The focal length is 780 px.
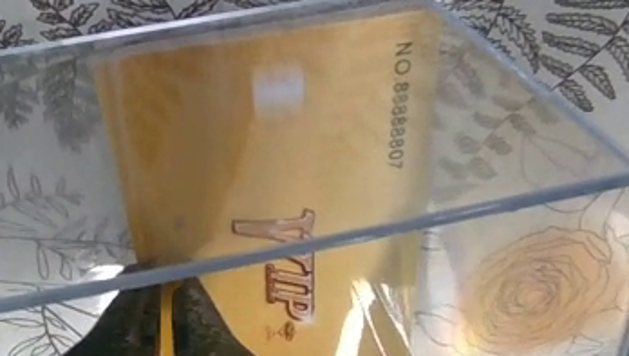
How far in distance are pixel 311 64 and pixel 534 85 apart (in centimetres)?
4.5

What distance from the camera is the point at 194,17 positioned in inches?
5.03

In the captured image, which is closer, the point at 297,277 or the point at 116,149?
the point at 116,149

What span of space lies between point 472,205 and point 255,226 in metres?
0.047

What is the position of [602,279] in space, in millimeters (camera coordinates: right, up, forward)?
(65, -24, 193)

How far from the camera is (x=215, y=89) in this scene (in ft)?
0.440

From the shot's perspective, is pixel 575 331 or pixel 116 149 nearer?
pixel 116 149

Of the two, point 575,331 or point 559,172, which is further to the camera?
point 575,331

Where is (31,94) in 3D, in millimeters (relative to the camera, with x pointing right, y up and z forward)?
(-48, 14, 126)

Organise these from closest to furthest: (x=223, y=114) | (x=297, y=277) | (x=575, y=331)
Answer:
(x=223, y=114) < (x=297, y=277) < (x=575, y=331)

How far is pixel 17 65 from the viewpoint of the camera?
4.84 inches

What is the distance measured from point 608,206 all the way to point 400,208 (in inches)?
2.02

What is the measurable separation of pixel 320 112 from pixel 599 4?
0.175ft

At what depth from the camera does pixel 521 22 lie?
147 millimetres

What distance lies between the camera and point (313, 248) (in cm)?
15.0

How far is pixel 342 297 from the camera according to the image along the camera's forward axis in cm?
16.5

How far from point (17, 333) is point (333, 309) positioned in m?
0.066

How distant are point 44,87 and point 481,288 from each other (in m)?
0.109

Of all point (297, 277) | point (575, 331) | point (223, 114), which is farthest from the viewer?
point (575, 331)

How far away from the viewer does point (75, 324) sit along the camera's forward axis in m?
0.156

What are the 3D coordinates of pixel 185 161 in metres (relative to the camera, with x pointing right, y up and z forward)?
(-0.024, 0.003, 0.139)

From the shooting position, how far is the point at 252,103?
137 millimetres

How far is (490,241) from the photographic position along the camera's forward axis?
0.177 meters
